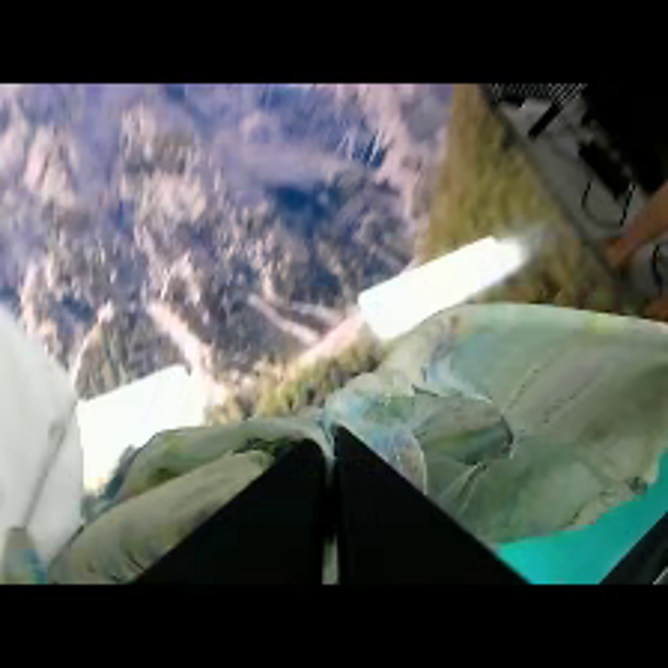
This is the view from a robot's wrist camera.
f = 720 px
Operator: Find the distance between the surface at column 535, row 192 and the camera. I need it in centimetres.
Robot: It's about 100.7cm away.
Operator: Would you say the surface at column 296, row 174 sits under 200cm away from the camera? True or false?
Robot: True.
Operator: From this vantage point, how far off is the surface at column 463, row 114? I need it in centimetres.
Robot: Its depth is about 102.4cm.
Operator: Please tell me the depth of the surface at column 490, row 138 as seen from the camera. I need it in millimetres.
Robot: Maybe 1024mm.
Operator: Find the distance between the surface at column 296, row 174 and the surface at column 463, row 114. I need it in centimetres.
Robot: approx 33.8cm
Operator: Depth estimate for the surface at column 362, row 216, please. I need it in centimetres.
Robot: The surface at column 362, row 216 sits about 83.8cm away.
